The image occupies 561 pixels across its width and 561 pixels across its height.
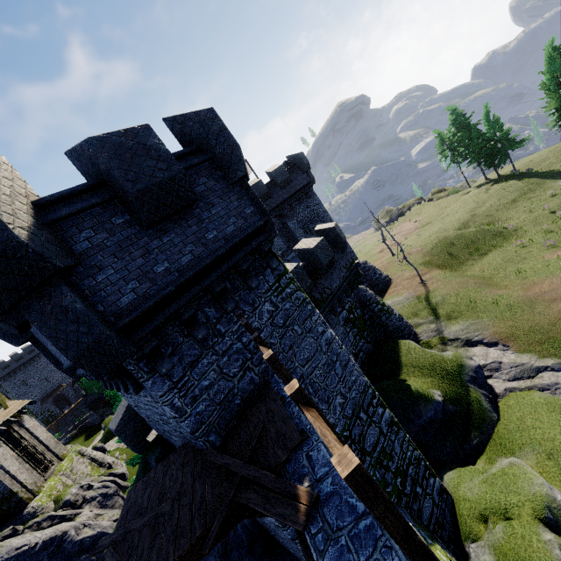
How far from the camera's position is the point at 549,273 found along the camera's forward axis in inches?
714

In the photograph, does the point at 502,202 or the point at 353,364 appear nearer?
the point at 353,364

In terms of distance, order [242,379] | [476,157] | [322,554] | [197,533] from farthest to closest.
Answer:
[476,157]
[242,379]
[197,533]
[322,554]

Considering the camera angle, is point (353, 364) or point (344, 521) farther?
point (353, 364)

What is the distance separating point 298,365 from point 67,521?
75.5 feet

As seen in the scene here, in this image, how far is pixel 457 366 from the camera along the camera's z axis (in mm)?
14570

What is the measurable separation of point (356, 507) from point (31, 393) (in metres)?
84.8

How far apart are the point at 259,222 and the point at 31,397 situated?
8195 centimetres

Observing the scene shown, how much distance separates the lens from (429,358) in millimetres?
15875

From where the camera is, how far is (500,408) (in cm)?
1316

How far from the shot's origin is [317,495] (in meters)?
3.69

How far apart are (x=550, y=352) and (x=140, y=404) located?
59.8 feet

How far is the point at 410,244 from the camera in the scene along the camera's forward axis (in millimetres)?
39094

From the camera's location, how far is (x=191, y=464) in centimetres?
607

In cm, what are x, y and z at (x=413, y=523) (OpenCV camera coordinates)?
(391, 717, 827)

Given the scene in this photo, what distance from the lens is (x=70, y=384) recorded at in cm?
6812

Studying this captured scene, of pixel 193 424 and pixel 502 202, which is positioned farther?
pixel 502 202

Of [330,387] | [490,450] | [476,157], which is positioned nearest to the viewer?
[330,387]

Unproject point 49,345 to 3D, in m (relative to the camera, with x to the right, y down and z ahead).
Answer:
(-5.89, 1.66, 7.15)

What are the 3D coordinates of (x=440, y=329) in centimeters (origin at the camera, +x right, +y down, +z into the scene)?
(1078, 328, 1891)

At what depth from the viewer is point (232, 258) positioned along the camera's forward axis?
7.09 meters

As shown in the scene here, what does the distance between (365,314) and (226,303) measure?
46.9 ft

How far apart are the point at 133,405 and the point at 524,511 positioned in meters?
12.4
